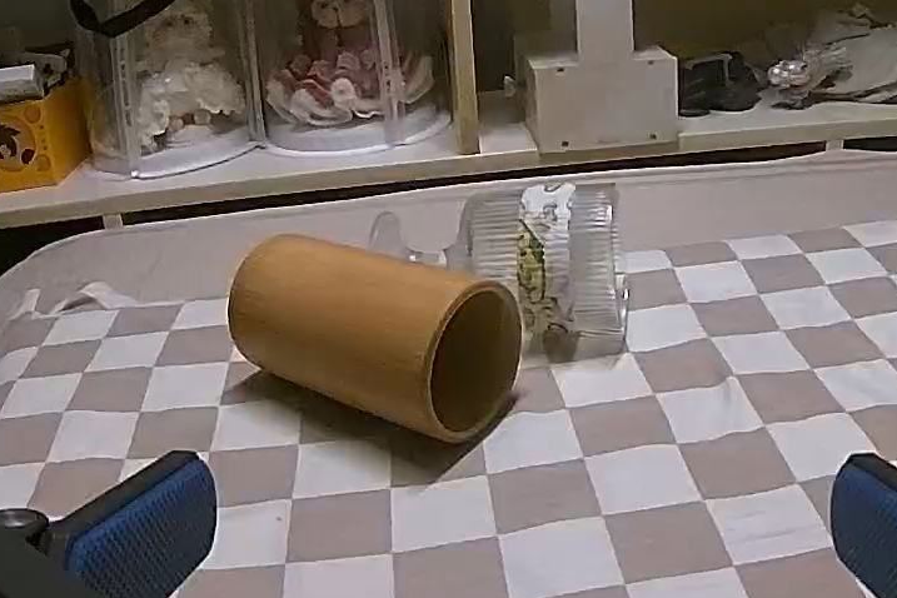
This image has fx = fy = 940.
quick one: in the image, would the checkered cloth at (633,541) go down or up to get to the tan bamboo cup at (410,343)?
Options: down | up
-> up
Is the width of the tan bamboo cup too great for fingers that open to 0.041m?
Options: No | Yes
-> Yes
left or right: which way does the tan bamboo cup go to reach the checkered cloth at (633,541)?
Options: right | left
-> right
